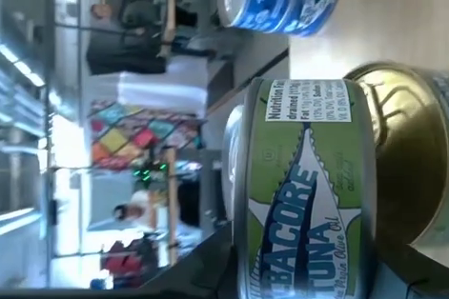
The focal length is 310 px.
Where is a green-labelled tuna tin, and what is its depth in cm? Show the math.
Pixel: (304, 155)
Edge pixels: (233, 201), (376, 201)
Size in pixels = 376 − 233 = 143 px
Real size ≈ 3.6 cm
Depth = focal length × real size ÷ size in pixels = 310 × 3.6 ÷ 143 = 7.8 cm
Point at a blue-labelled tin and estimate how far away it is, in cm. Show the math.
Pixel: (291, 17)
Edge pixels: (221, 17), (327, 17)
Size in pixels = 327 − 221 = 106 px
Real size ≈ 7.7 cm
Depth = focal length × real size ÷ size in pixels = 310 × 7.7 ÷ 106 = 22.5 cm
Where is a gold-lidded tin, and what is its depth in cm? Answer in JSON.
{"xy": [441, 158], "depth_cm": 10.4}
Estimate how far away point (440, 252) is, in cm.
14.2
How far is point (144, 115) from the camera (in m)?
4.422
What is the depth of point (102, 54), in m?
3.726
